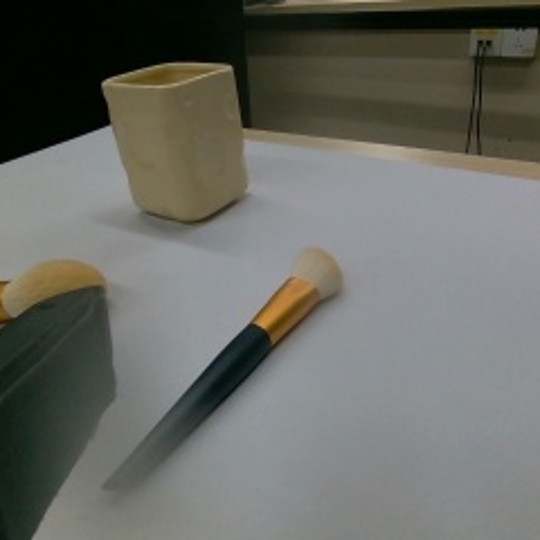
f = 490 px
**To give the cup at (172, 100) more sideways clearance from the makeup brush at (316, 280), which way should the cup at (172, 100) be slid in the image, left or right?**
left

**Which horizontal direction in the camera image points from the cup at (172, 100) toward the makeup brush at (316, 280): right or left?**
right

**Sliding a ruler held flat across the picture from its bottom edge upward, which of the makeup brush at (316, 280) or the cup at (172, 100) does the ruler reach first?**
the makeup brush

